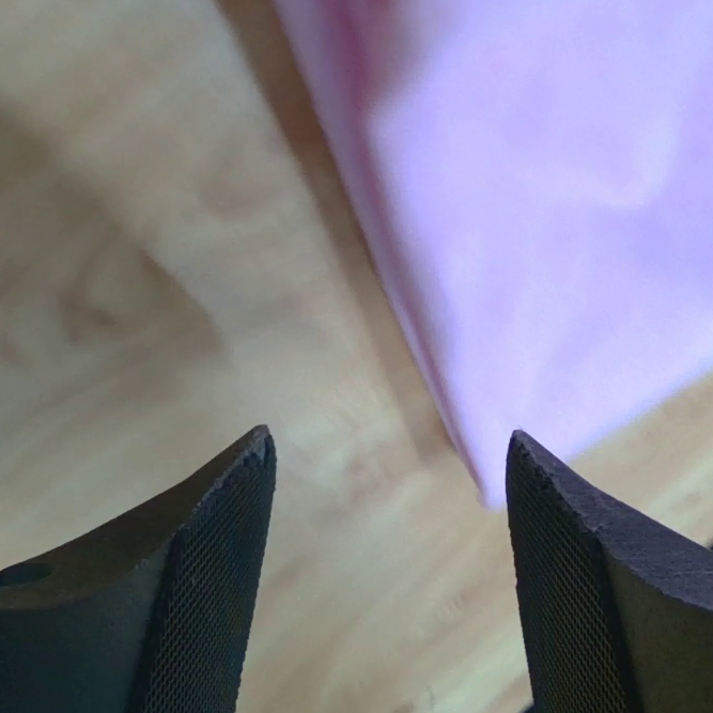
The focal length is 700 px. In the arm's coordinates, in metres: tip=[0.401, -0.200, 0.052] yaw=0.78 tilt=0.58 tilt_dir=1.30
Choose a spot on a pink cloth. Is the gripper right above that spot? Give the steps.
Pink cloth: at (635, 141)
Where the gripper would land: (315, 359)
Error right in the picture ≈ 0.078 m
Error up in the picture ≈ 0.049 m
Picture right, in the arm's axes = (cos(yaw), sin(yaw)) = (cos(0.78), sin(0.78)) = (0.711, 0.703)
Picture up, in the arm's axes = (-sin(yaw), cos(yaw)) = (-0.703, 0.711)
Move = error right × picture right + error up × picture up = 0.078 × (0.711, 0.703) + 0.049 × (-0.703, 0.711) = (0.021, 0.090) m
Target = tip + move = (0.401, -0.200) + (0.021, 0.090) = (0.422, -0.110) m
Length of the move = √(0.021² + 0.090²) = 0.092 m
Lined up (within 0.02 m)? 0.092 ≥ 0.02, so no
